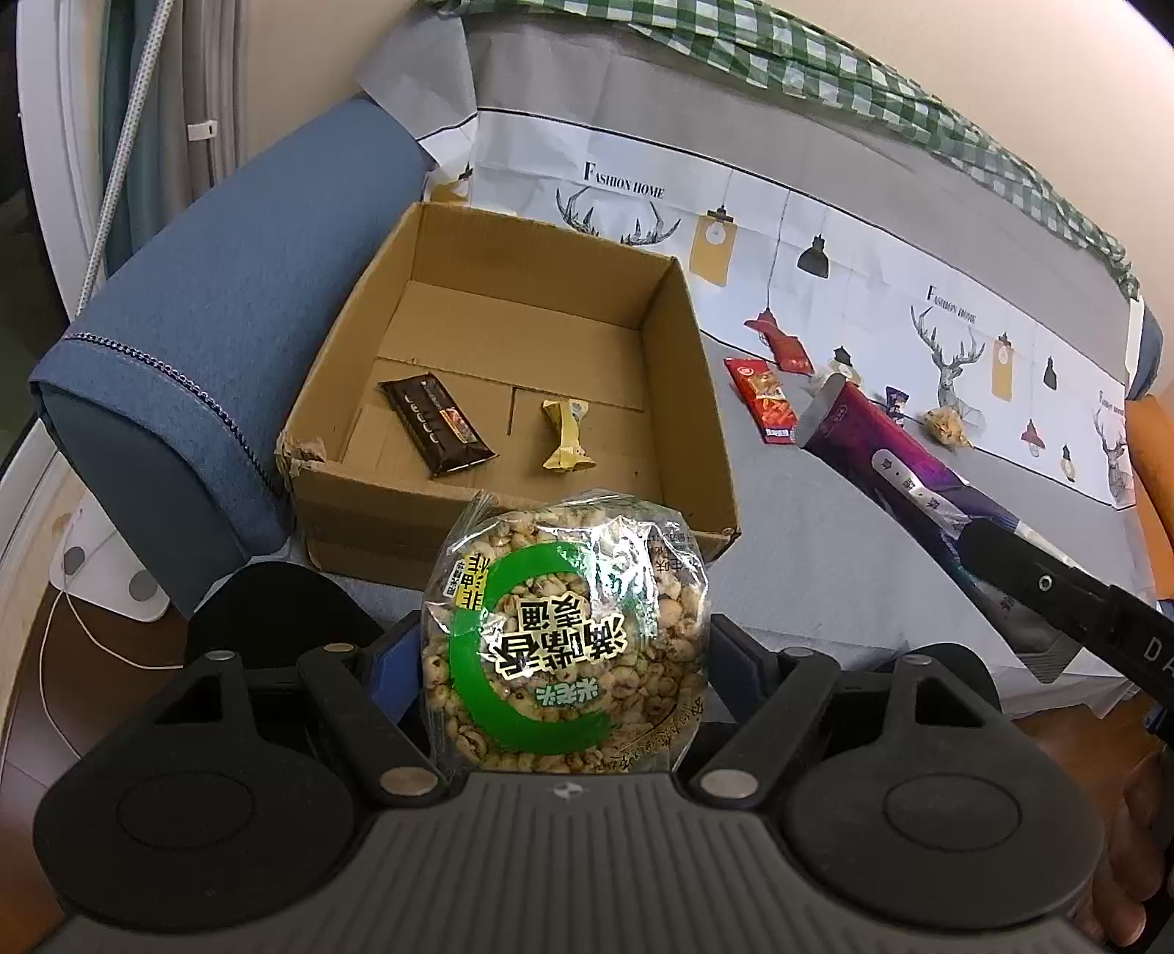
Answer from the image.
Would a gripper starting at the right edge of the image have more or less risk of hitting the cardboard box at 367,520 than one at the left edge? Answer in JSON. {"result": "less"}
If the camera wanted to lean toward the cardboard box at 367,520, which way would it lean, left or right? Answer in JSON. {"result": "left"}
